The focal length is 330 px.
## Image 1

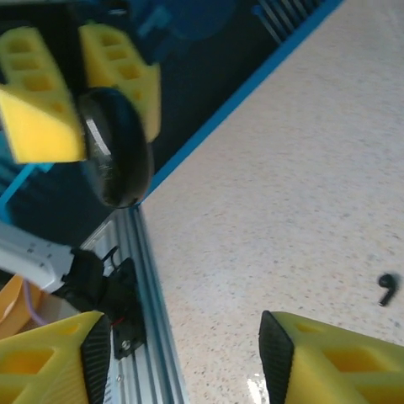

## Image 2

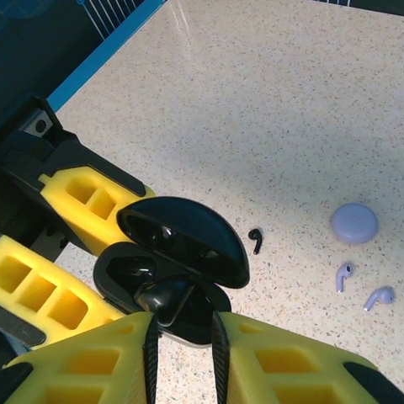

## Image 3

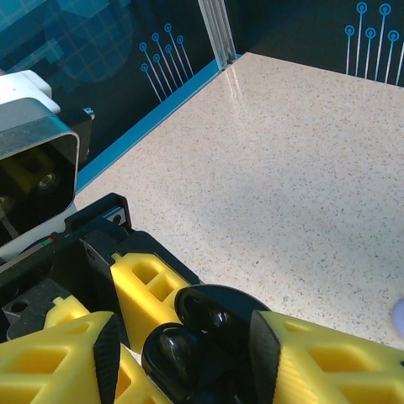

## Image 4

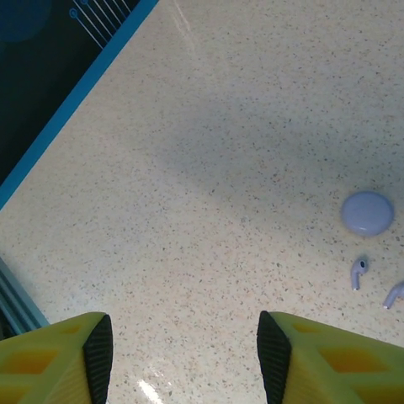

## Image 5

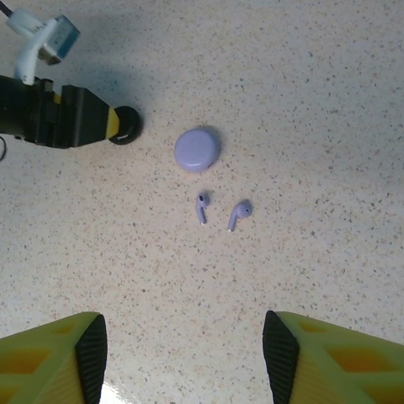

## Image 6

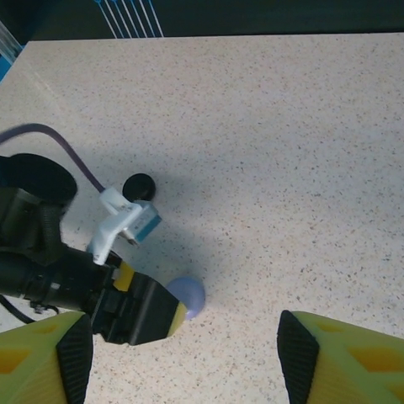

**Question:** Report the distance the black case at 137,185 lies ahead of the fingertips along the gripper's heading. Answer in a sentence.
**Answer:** That'd be 36.6 centimeters.

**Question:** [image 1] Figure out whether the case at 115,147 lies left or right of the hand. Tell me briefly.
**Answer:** Left for the case at 115,147.

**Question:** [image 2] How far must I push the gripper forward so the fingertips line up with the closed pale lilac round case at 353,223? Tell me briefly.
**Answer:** 25.9 centimeters forward.

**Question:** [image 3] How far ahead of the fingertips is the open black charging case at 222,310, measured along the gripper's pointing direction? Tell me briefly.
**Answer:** 0.7 centimeters.

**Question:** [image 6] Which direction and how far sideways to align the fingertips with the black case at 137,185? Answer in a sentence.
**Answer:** It comes to 6.3 centimeters left.

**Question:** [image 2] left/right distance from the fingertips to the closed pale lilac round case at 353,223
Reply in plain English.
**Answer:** 19.6 centimeters right to line up with the closed pale lilac round case at 353,223.

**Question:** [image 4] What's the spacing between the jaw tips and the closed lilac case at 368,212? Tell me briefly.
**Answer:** Roughly 31.6 centimeters.

